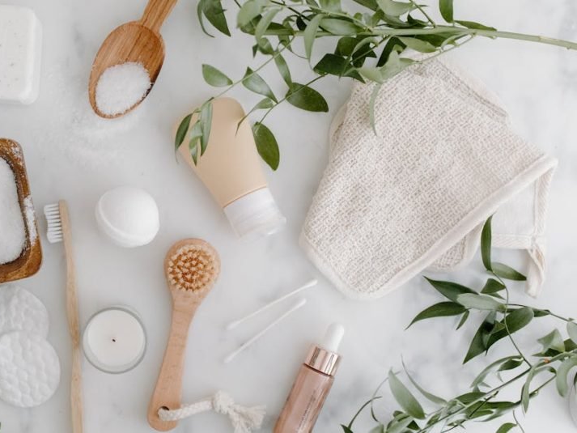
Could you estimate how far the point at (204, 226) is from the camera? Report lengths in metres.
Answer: 0.752 m
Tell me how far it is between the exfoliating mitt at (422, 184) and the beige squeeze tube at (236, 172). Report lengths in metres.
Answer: 0.135 m
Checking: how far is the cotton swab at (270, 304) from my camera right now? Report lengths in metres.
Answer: 0.750 m
